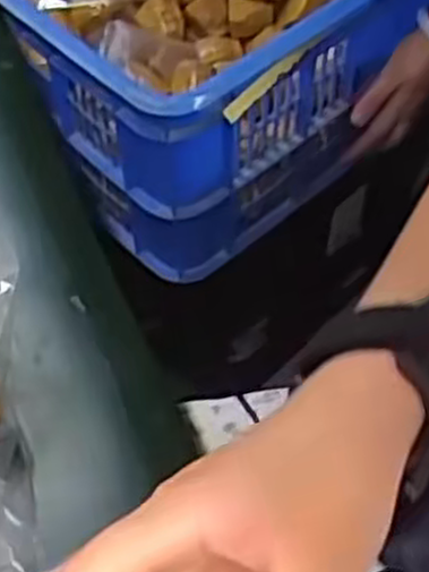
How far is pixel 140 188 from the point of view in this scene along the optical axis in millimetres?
768

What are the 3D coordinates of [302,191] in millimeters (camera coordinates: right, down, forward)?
(83, -90, 859)

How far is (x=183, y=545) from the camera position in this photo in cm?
26.7

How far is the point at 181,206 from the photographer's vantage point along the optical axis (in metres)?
0.76

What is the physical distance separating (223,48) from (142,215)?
8.62 inches

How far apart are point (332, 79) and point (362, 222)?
0.38m

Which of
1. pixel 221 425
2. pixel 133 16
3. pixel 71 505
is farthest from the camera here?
pixel 133 16

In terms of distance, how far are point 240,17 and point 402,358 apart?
655 mm

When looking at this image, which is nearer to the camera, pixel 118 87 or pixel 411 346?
pixel 411 346

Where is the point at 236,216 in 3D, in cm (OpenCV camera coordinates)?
(1.9, -6.4, 82.7)

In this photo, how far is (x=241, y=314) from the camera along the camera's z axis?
43.62 inches

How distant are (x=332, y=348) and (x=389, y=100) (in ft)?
1.66

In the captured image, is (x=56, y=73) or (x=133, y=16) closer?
(x=56, y=73)

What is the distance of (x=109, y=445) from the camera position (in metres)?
0.42

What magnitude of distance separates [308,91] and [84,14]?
10.99 inches

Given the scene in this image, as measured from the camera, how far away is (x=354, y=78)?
786 mm

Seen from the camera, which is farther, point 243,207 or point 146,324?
point 146,324

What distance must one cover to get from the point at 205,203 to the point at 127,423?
0.36m

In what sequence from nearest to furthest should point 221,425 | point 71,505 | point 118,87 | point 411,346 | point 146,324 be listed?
point 411,346 < point 71,505 < point 221,425 < point 118,87 < point 146,324

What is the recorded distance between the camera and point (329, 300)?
118.7 cm

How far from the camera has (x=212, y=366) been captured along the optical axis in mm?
1117

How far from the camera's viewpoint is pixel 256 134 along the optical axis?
75.9 centimetres

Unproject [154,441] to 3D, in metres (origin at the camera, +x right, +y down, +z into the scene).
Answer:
(-0.028, 0.072, 0.424)
